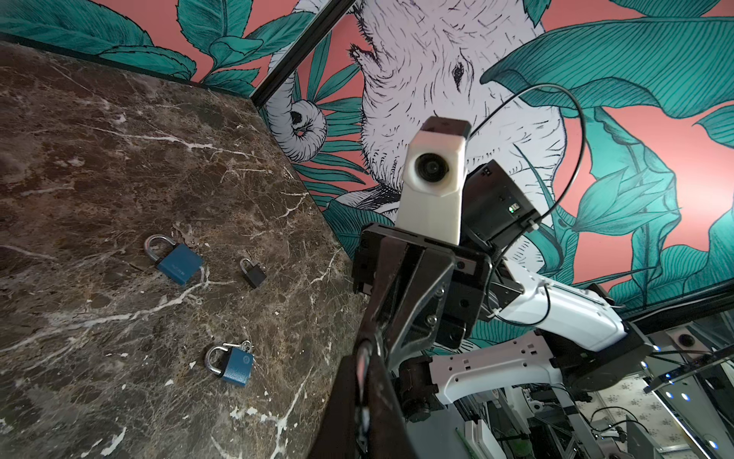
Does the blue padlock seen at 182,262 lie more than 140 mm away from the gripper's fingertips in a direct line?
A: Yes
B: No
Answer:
A: Yes
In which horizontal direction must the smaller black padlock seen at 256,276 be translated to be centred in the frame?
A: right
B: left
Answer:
A: right
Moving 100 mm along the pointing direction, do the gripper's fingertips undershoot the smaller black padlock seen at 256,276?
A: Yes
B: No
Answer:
A: Yes
